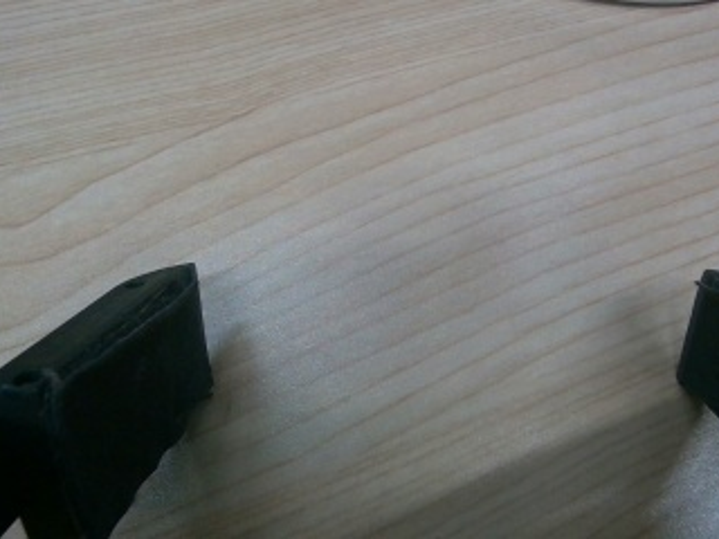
Query: Verify: the surface at column 583, row 499 has smaller depth from the camera than the surface at column 547, row 108. (yes/no)
Result: yes
Query: Which of these two is further from the camera: the surface at column 297, row 468, the surface at column 162, row 239?
Result: the surface at column 162, row 239
Query: Find the distance between the surface at column 432, row 488 and the camera.
Result: 92mm
Query: Does the surface at column 205, row 313 fall at a range of less than 80mm from the camera? (yes/no)
Result: no
Query: Judge whether the surface at column 587, row 41 lies more than 80mm away from the camera. (yes/no)
Result: yes
Query: How far from the surface at column 162, row 239 is the surface at column 583, row 499?
Result: 104mm
Query: Any idea how far the surface at column 205, row 313 is from the surface at column 297, row 468?
Result: 38mm
